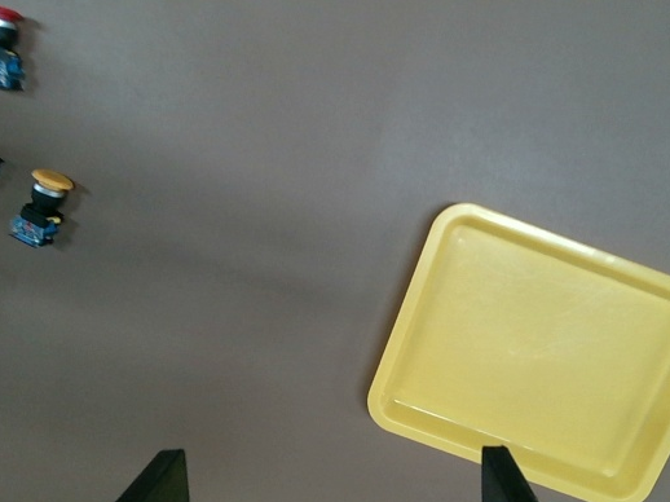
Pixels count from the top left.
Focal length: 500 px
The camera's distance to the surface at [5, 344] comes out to 61.0 cm.
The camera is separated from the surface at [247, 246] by 56.2 cm.
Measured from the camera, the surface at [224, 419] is 59.1 cm away.
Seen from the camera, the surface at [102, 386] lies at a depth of 60.3 cm.
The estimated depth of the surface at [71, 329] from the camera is 59.8 cm.
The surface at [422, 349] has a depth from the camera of 55.5 cm.
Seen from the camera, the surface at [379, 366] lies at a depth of 53.5 cm.
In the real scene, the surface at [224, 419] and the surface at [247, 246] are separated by 20.9 cm, point to point.
